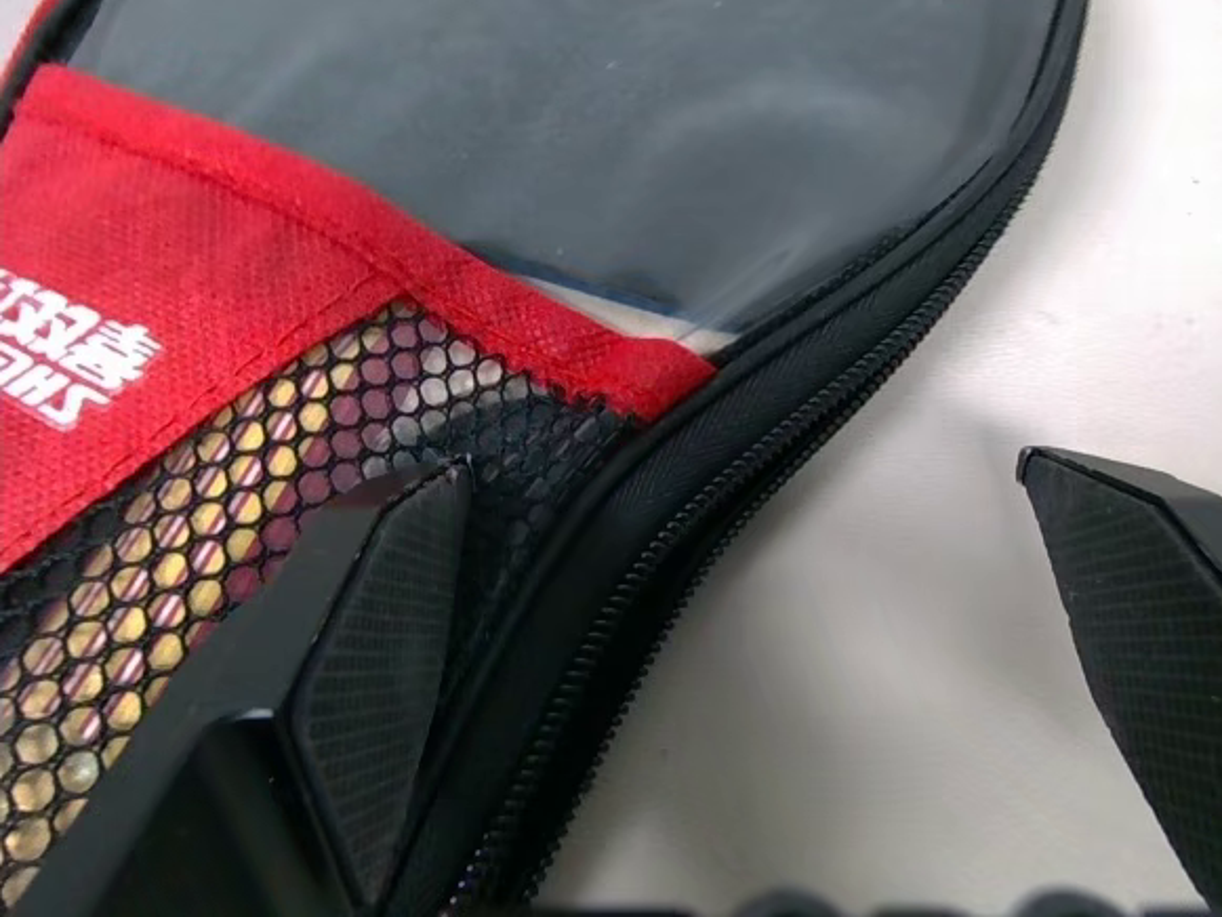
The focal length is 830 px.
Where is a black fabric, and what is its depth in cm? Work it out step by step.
Pixel: (665, 108)
Edges: (221, 117), (1012, 117)
Size in the image = 1012 - 221 = 791 px
Physical size ≈ 12.2 cm
Distance from the camera = focal length × physical size / size in the image = 830 × 12.2 / 791 = 12.8 cm
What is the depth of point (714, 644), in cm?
11.2
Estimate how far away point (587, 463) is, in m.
0.099
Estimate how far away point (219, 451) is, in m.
0.105
